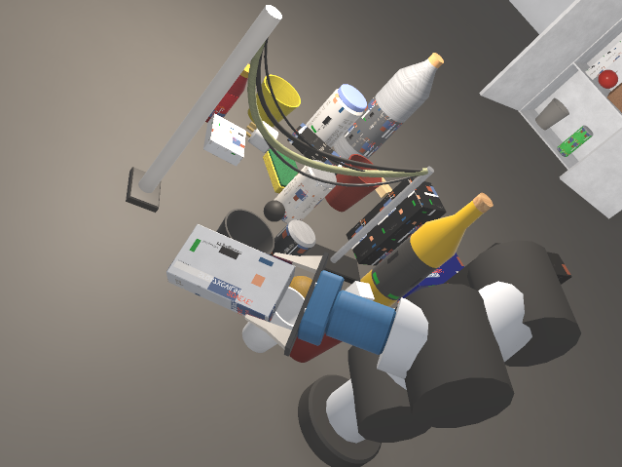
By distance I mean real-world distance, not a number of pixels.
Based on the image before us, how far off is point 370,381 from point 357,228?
0.473 meters

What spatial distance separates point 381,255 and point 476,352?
0.661 m

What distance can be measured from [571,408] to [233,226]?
0.915 metres

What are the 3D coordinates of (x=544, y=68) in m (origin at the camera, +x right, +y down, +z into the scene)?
(0.855, -0.602, 2.436)

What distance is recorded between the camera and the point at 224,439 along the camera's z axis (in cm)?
90.6

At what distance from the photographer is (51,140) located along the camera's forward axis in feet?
3.399

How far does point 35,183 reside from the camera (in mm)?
969

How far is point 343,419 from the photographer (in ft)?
3.191

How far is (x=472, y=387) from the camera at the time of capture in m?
0.674

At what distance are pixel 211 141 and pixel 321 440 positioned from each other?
57.2 cm

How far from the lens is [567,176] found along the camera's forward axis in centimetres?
240.0

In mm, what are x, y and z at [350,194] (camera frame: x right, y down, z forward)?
(81, -79, 1364)

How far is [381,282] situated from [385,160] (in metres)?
0.514

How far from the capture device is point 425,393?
675 mm

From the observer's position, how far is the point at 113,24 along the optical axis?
51.87 inches

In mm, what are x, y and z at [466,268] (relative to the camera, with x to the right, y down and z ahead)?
(262, 59, 1131)

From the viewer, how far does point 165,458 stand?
0.839 m

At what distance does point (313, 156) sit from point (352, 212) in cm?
14.6
